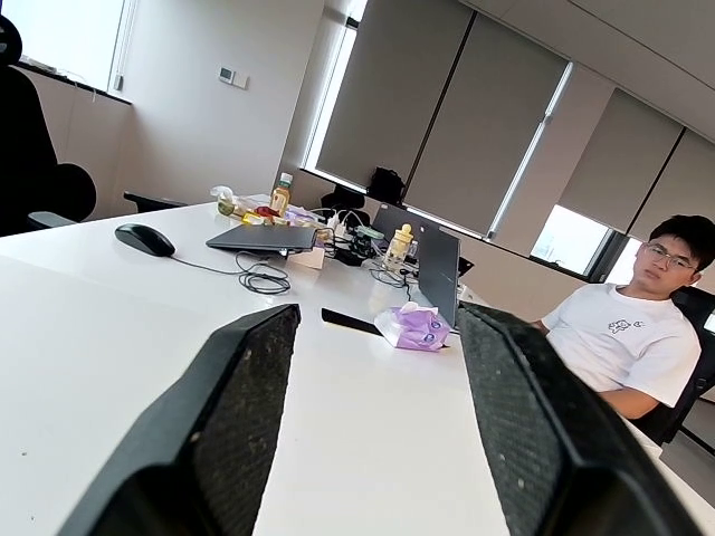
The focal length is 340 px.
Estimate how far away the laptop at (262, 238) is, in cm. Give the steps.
Physical span ≈ 24.0 cm
Opposite edges: (217, 236), (314, 242)
Span in the image = √((314 − 217)² + (242 − 236)²) = 97 px
Distance = focal length × physical span / span in the image = 340 × 24.0 / 97 = 84.1 cm
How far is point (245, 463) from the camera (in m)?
0.07
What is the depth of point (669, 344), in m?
1.01
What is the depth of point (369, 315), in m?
0.75
